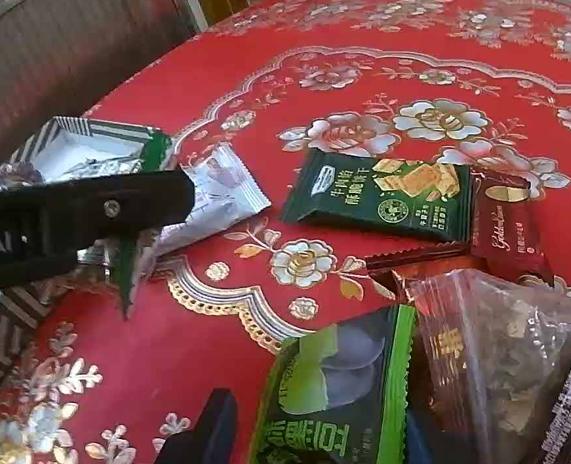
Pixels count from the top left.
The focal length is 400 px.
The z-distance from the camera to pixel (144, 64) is 28 inches.
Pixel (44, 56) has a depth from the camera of 22 inches.
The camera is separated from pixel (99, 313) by 8 inches.
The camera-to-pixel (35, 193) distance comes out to 3 inches.
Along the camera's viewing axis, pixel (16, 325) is 8 inches out.
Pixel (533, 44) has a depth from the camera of 12 inches.
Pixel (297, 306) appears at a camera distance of 7 inches.
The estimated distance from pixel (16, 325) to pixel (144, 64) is 26 inches.
